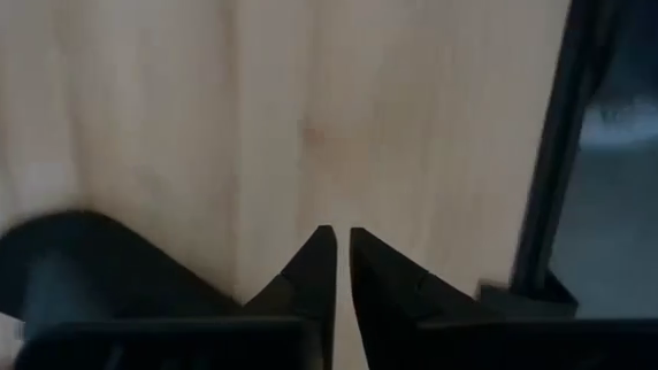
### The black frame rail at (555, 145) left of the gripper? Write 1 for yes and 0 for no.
0

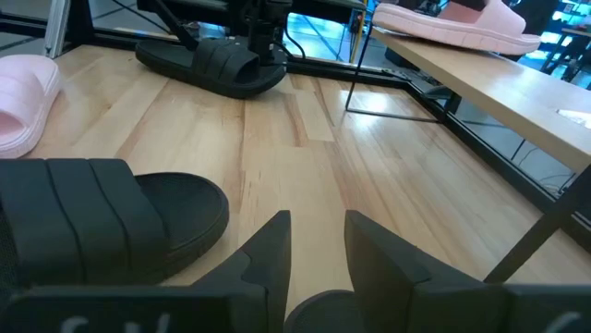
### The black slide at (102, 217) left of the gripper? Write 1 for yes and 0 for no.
1

